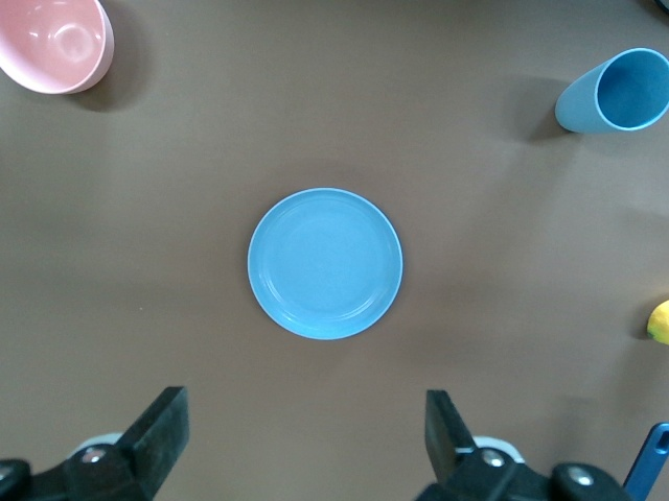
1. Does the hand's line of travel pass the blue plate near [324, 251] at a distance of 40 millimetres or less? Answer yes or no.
Yes
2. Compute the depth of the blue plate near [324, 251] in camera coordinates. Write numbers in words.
Five hundred thirty-five millimetres
